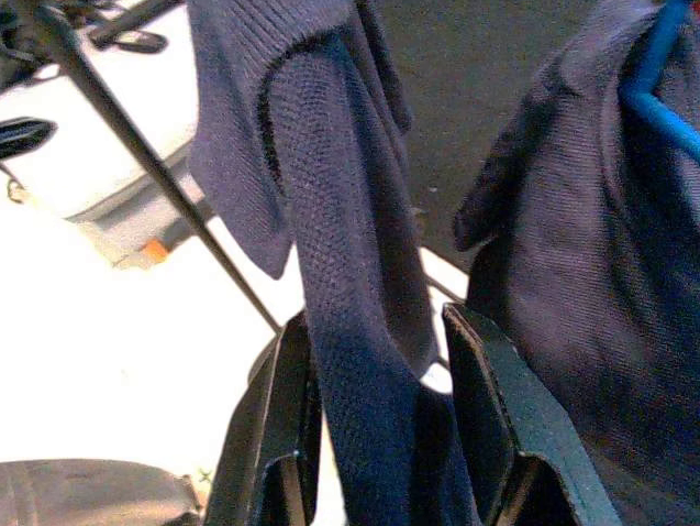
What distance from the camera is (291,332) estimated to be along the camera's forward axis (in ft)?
0.298

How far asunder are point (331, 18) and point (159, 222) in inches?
36.27

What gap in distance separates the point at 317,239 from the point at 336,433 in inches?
1.22

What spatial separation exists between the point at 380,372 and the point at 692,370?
0.106m

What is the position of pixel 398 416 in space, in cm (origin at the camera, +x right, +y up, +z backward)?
(0.8, -2.7, -7.8)

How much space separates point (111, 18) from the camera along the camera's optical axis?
99.1 centimetres

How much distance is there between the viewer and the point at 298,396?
0.074m

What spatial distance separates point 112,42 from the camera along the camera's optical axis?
0.928 meters

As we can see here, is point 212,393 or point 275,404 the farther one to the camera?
point 212,393

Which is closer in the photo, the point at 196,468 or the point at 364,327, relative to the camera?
the point at 364,327

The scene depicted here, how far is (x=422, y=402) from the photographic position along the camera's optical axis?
0.293ft

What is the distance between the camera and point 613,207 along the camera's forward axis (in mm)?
168

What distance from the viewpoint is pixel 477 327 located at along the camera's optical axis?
0.093 metres

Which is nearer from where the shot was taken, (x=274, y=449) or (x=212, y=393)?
(x=274, y=449)

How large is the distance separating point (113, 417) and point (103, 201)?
17.47 inches

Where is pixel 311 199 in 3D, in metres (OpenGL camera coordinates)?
(-0.006, 0.010, -0.072)

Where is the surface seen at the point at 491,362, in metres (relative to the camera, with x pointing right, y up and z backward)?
(0.026, -0.018, -0.082)

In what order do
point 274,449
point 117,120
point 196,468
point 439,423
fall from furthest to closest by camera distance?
point 196,468, point 117,120, point 439,423, point 274,449

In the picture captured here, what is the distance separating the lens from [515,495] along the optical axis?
66 mm

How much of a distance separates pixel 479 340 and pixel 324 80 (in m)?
0.056

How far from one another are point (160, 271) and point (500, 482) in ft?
3.708

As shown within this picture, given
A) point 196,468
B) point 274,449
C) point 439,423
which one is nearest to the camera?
point 274,449

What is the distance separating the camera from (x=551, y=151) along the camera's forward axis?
176 mm
